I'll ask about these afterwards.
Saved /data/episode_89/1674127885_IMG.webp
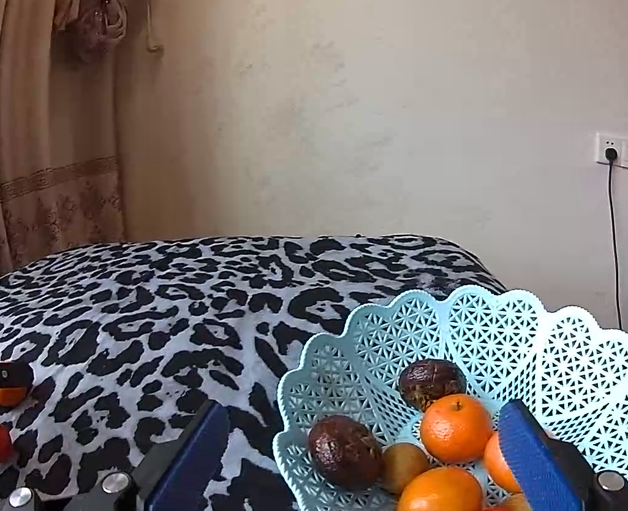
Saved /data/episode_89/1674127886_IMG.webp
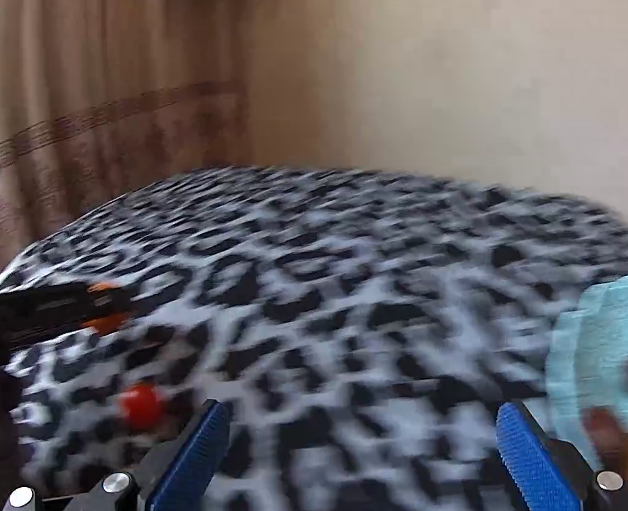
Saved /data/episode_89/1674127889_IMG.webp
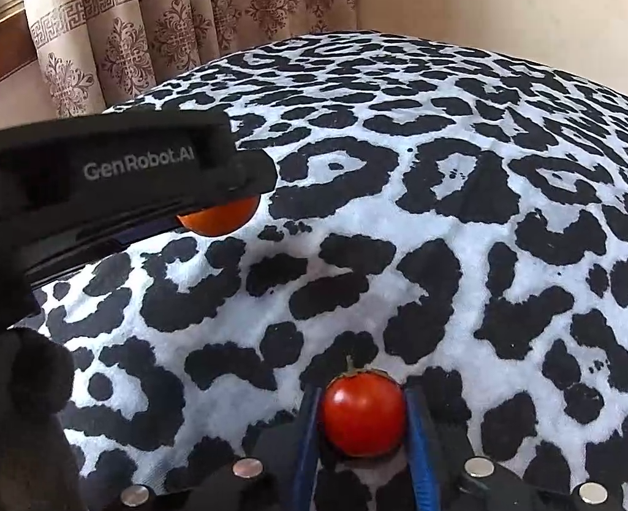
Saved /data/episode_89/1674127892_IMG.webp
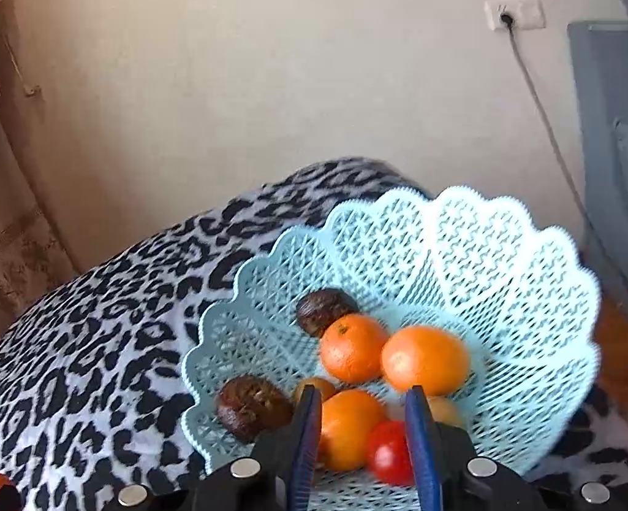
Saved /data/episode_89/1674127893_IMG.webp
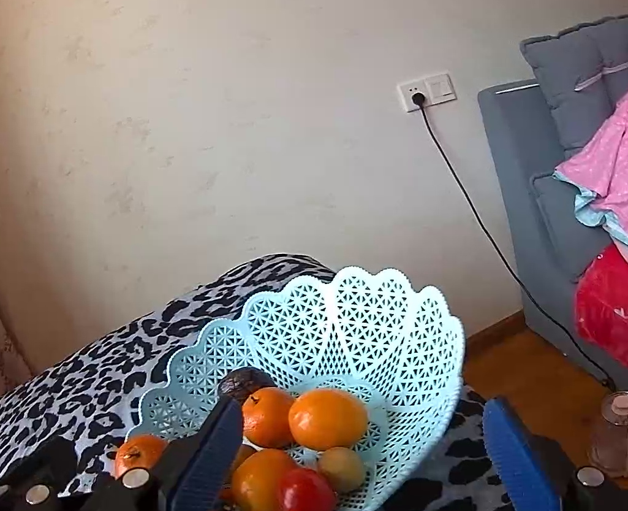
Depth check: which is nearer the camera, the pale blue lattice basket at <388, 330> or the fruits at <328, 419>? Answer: fruits
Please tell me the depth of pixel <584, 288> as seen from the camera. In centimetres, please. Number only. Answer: 83.5
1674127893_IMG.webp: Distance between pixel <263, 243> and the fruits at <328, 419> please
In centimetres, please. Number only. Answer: 90.3
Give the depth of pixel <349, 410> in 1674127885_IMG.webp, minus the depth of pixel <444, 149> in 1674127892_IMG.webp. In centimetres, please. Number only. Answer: -78.2
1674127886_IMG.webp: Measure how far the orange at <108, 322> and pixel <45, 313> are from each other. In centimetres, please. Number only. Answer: 8.7
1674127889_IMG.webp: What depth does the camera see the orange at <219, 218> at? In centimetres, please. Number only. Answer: 14.7
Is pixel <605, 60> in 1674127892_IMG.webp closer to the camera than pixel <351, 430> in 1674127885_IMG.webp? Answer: No.
